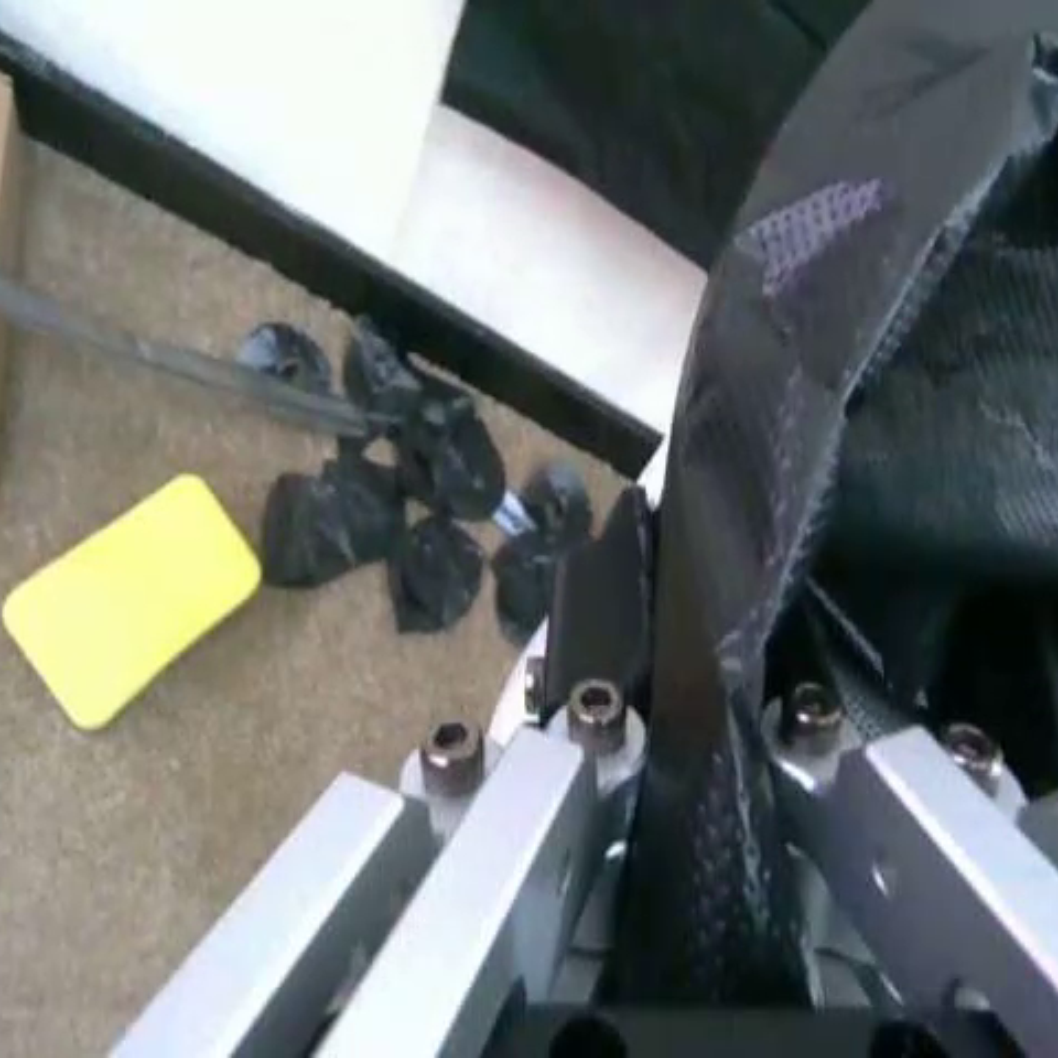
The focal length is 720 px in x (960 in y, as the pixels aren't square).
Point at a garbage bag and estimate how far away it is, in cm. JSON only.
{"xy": [333, 523], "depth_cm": 49.5}
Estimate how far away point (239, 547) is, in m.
0.44
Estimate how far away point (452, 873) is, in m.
0.07
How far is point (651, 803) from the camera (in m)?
0.09
